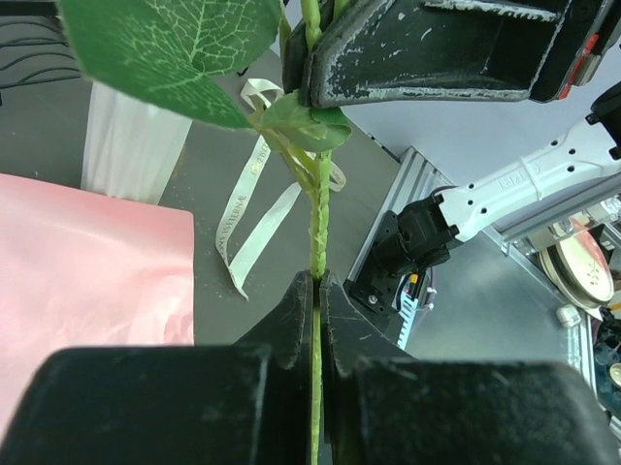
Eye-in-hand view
**Question:** Pick the nearer of the spot at pixel (343,306) and the white ribbed vase @ (131,136).
**Answer:** The spot at pixel (343,306).

**Question:** At what distance from the camera does the stem @ (319,223) appear?
**Answer:** 12.3 centimetres.

**Question:** Tell me the distance from the viewpoint to the spot at pixel (302,138).
**Answer:** 10.3 centimetres.

**Question:** From where this photo was taken, how far away is the spot at pixel (272,295)?
**Answer:** 49.0 centimetres.

**Question:** Which is further off, the spot at pixel (180,171) or the spot at pixel (386,111)?
**Answer:** The spot at pixel (386,111).

**Question:** How far back is the spot at pixel (147,275) relative to the spot at pixel (308,334), as seen by the camera?
**Answer:** 33.1 centimetres.

